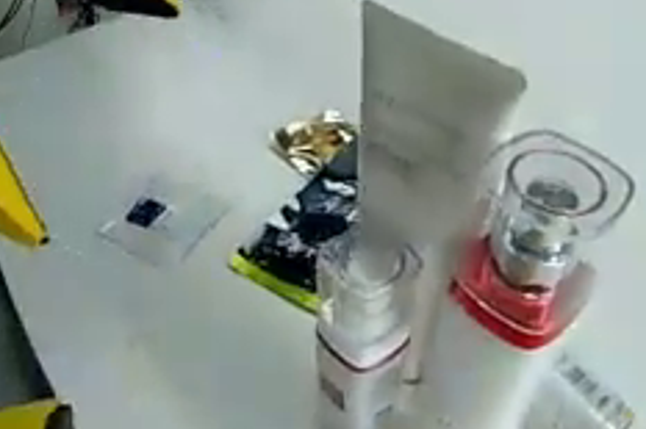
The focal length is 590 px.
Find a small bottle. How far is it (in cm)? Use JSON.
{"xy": [367, 278], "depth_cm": 17.8}
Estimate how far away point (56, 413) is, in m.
0.087
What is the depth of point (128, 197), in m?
0.365
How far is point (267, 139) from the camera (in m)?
0.426
